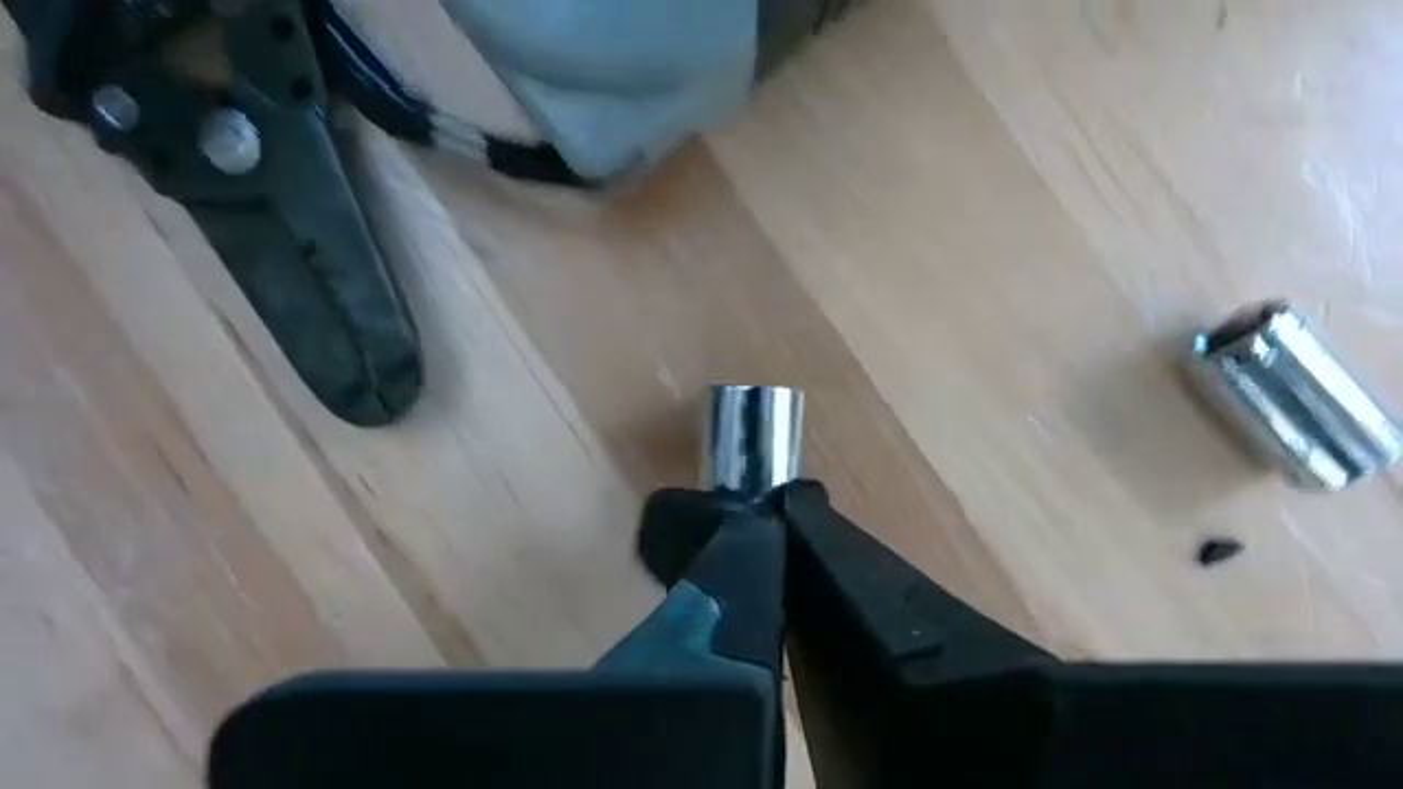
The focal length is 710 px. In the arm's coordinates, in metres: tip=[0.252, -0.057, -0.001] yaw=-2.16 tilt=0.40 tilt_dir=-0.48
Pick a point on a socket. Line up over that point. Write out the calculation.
Socket: pixel (753, 435)
Going straight down, the gripper lands at: (780, 509)
Error right in the image ≈ -0.004 m
Error up in the image ≈ 0.014 m
Image right, in the arm's axes = (cos(yaw), sin(yaw)) = (cos(-2.16), sin(-2.16)) = (-0.556, -0.831)
Image up, in the arm's axes = (-sin(yaw), cos(yaw)) = (0.831, -0.556)
Move = error right * image right + error up * image up = -0.004 * (-0.556, -0.831) + 0.014 * (0.831, -0.556) = (0.014, -0.004) m
New position = tip + move = (0.252, -0.057) + (0.014, -0.004) = (0.266, -0.061) m
Distance to move = sqrt(0.014^2 + (-0.004)^2) = 0.015 m
Already lined up (within 0.02 m)? 0.015 < 0.02, so yes
